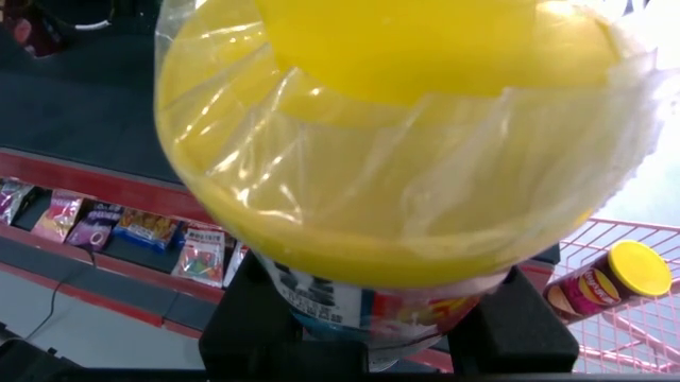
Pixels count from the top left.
Order point (85, 275) and point (70, 96) by distance to the camera: which is closest?
Point (70, 96).

Tell me how far into the scene point (92, 302) sits, measured from the camera.
1225 millimetres.

i need the depth for point (135, 179)
407 millimetres.

Tell me which of point (87, 343) and point (190, 242) is more distant from the lens.
Point (87, 343).

What's the length of the vector from point (87, 343) to point (135, 179)?
1090 millimetres.

Please tell me the depth of point (77, 271) as seen from the camera.
1244 millimetres.

